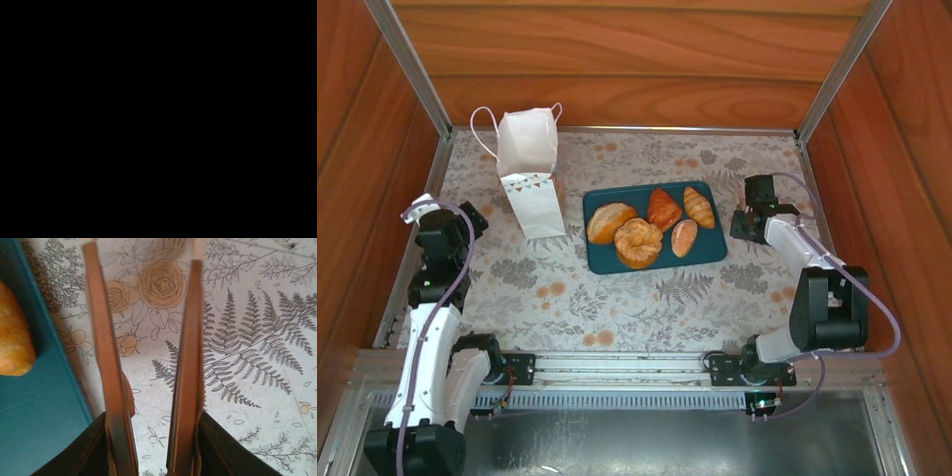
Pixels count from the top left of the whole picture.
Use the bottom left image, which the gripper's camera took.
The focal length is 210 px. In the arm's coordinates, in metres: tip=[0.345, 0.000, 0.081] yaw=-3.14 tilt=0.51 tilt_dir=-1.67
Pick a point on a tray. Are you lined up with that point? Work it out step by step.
Tray: pixel (26, 402)
Spot straight below the gripper: (146, 394)
Error right in the image: about -0.092 m
Error up in the image: about -0.003 m
Image right, in the arm's axes = (cos(yaw), sin(yaw)) = (cos(-3.14), sin(-3.14)) = (-1.000, -0.002)
Image up, in the arm's axes = (-sin(yaw), cos(yaw)) = (0.002, -1.000)
Move = error right * image right + error up * image up = -0.092 * (-1.000, -0.002) + (-0.003) * (0.002, -1.000) = (0.092, 0.003) m
Goal = tip + move = (0.345, 0.000) + (0.092, 0.003) = (0.437, 0.003) m
Distance to move = sqrt(0.092^2 + 0.003^2) = 0.092 m
Lined up (within 0.02 m)? 0.092 >= 0.02, so no
